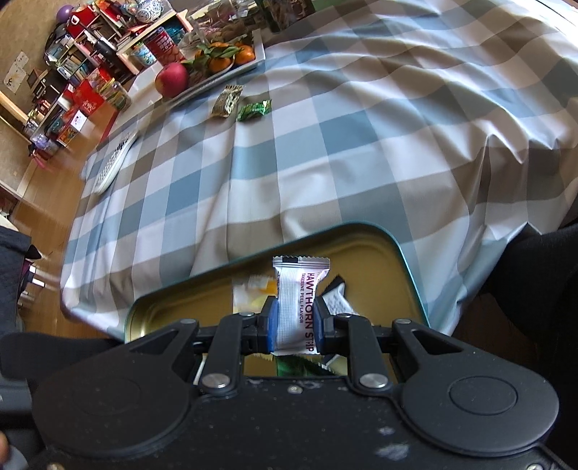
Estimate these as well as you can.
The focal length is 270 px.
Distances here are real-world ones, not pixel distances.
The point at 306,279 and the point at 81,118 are 133.5 inches apart.
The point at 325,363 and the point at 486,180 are 9.4 inches apart.
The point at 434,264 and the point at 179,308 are 10.6 inches apart.
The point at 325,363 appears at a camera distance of 7.5 inches.
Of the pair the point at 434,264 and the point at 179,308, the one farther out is the point at 179,308.
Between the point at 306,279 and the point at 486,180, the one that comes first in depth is the point at 306,279.
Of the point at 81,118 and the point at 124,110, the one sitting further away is the point at 81,118.
